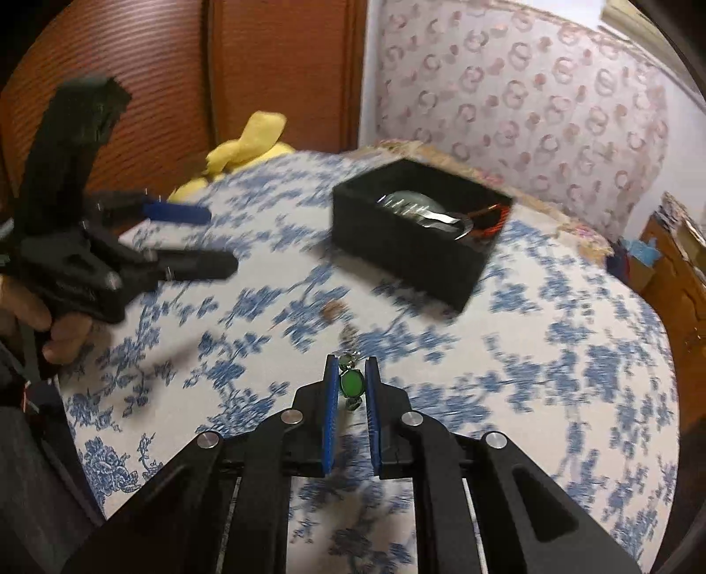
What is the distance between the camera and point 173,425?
In this image, the depth of point 173,425 is roughly 12.3 centimetres.
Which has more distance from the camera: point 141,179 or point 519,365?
Given point 519,365 and point 141,179, the farther one from the lens is point 141,179.
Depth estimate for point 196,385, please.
Looking through the camera, point 196,385 is about 14.4 centimetres away.
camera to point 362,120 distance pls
The distance between the lens and point 362,120 is 194.3 centimetres.
